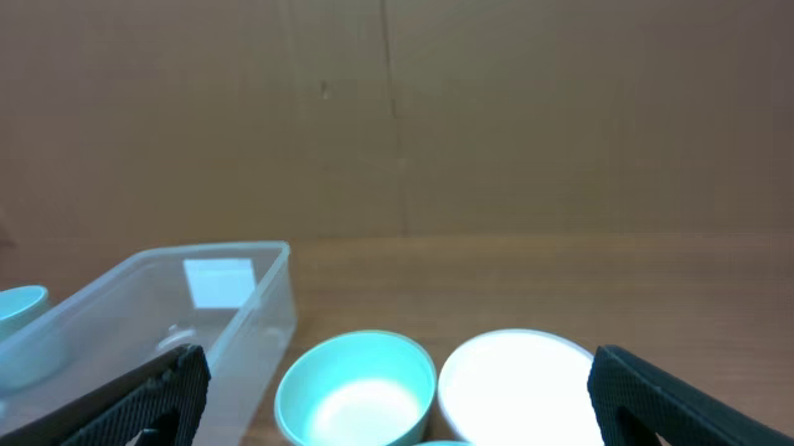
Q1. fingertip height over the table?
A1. Approximately 20.6 centimeters

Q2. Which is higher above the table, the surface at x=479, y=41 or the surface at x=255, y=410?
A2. The surface at x=479, y=41

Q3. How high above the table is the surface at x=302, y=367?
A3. Approximately 4.1 centimeters

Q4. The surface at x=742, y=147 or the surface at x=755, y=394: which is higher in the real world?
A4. The surface at x=742, y=147

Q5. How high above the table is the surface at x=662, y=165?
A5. Approximately 9.4 centimeters

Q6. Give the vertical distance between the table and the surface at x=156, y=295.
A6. Approximately 5.2 centimeters

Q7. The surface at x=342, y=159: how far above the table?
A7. Approximately 13.1 centimeters

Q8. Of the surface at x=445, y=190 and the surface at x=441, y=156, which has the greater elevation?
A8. The surface at x=441, y=156

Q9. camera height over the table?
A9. Approximately 27.4 centimeters

